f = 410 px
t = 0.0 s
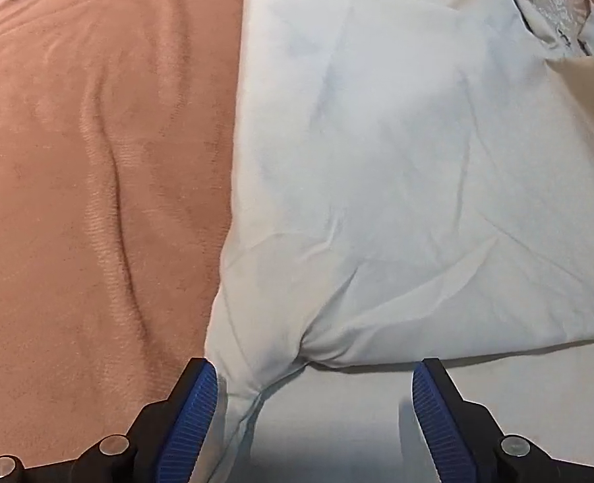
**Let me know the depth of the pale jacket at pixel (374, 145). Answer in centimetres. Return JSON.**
{"result_cm": 18.8}

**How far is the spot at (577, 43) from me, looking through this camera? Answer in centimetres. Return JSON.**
{"result_cm": 32.5}

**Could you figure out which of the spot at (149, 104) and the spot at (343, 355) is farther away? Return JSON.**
{"result": "spot at (149, 104)"}

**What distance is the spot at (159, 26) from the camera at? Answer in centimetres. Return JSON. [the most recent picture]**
{"result_cm": 22.2}

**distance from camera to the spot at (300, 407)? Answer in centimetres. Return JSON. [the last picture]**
{"result_cm": 13.8}

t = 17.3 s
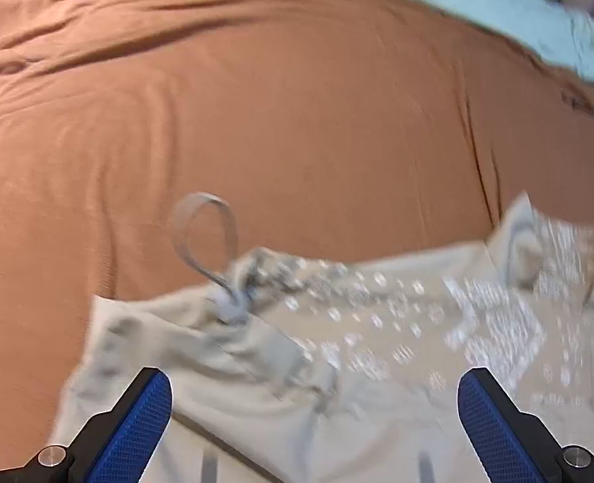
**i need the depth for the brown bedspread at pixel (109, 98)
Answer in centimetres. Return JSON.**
{"result_cm": 30.1}

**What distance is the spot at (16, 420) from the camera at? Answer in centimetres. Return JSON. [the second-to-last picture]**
{"result_cm": 11.9}

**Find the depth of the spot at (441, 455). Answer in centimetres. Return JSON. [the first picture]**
{"result_cm": 8.4}

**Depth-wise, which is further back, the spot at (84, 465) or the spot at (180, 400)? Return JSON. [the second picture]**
{"result": "spot at (180, 400)"}

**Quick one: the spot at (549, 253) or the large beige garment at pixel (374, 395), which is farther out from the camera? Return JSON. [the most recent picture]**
{"result": "spot at (549, 253)"}

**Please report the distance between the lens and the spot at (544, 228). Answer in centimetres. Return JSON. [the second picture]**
{"result_cm": 31.8}

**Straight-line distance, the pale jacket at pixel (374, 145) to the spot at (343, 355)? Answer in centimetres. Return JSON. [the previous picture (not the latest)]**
{"result_cm": 10.3}

